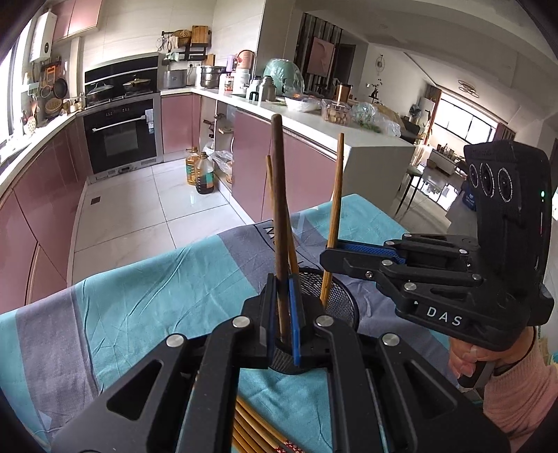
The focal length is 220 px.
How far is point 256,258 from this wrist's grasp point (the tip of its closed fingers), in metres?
0.18

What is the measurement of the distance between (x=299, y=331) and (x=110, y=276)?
11.48 inches

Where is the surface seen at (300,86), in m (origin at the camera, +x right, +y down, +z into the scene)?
(0.145, -1.010, 1.328)

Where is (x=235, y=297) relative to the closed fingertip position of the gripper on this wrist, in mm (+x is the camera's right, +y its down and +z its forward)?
(-57, 58, 131)

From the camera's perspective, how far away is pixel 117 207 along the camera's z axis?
1.36 metres

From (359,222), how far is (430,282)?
0.34 meters

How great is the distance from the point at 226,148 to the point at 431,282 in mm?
1605

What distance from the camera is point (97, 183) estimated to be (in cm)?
154.0

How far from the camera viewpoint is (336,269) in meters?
0.15

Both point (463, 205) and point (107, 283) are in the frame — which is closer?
point (107, 283)

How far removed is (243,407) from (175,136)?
7.490ft

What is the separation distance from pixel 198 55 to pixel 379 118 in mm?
2210

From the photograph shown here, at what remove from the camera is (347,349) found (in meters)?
0.06

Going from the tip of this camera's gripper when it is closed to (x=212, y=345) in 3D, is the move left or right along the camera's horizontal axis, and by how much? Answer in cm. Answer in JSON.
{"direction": "left", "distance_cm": 2.3}

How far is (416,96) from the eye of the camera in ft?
13.66

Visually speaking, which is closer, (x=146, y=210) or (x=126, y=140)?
(x=146, y=210)

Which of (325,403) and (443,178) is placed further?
(443,178)

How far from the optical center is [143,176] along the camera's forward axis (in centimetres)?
172.7

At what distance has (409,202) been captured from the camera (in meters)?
2.38

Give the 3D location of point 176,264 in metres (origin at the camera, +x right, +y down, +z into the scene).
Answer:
(-0.145, 0.055, 0.273)

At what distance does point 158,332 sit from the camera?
202 millimetres

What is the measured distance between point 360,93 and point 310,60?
1.30m

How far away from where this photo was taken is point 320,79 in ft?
9.80

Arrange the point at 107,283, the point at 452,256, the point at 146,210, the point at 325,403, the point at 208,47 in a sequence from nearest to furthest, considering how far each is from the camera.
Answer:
the point at 452,256 < the point at 325,403 < the point at 107,283 < the point at 146,210 < the point at 208,47

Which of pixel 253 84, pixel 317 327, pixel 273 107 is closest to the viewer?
pixel 317 327

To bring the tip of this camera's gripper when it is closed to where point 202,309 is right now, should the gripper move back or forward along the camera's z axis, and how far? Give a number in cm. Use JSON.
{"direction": "forward", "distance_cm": 11.0}

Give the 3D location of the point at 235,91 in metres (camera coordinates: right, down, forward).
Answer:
(-0.341, -1.012, 1.379)
